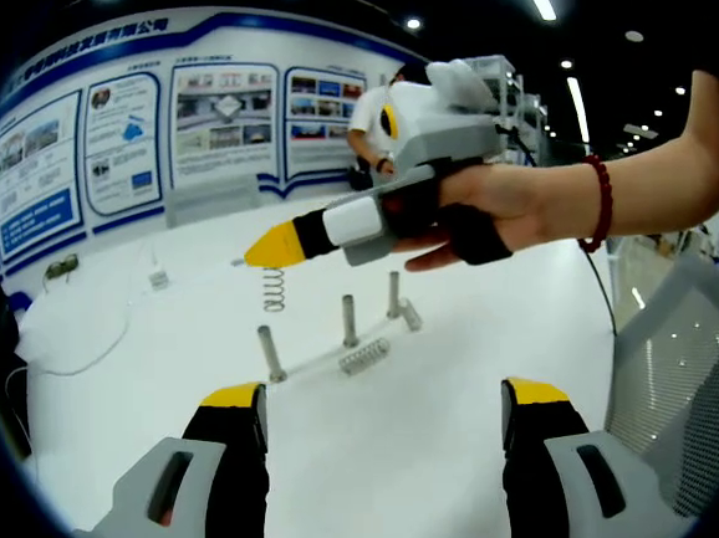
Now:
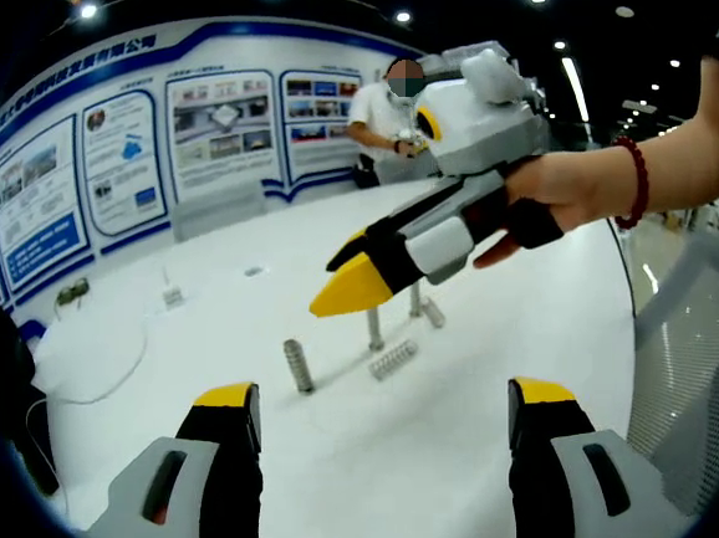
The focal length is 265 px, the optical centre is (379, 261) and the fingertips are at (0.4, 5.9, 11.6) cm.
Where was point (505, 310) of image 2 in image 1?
[485, 318]
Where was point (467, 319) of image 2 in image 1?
[444, 324]
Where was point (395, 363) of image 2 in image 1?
[366, 359]
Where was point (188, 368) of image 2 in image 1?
[168, 350]
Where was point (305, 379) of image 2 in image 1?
[275, 367]
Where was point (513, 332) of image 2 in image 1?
[491, 340]
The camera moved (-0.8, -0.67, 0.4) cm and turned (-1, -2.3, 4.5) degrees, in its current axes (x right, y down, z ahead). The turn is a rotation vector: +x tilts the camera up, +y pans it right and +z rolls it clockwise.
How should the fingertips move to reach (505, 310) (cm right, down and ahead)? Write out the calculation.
In image 1: (485, 318)
Lens distortion: small
With the camera's turn undone = (485, 318) rotated by (1, 2.3, -4.5) degrees = (501, 305)
Parallax in y = 305 - 310 = -5 px, too small to triangulate
Estimated depth ~ 30.3 cm
Right of the camera ~ 16.0 cm
Down from the camera ~ 6.2 cm
Offset = (right, down, depth) - fingertips = (16.0, 6.2, 30.3) - (0.4, 5.9, 11.6) = (15.6, 0.3, 18.7) cm
Would closing now pinch that exact spot? no
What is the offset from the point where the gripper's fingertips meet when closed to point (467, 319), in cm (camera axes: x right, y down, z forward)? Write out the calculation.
In image 1: (444, 324)
Lens distortion: small
With the camera's turn undone = (444, 324) rotated by (1, 2.3, -4.5) degrees = (460, 314)
Parallax in x = 460 - 467 = -7 px, too small to triangulate
Estimated depth ~ 29.5 cm
Right of the camera ~ 10.4 cm
Down from the camera ~ 6.9 cm
Offset = (right, down, depth) - fingertips = (10.4, 6.9, 29.5) - (0.4, 5.9, 11.6) = (10.0, 1.0, 17.9) cm
Would closing now pinch that exact spot? no
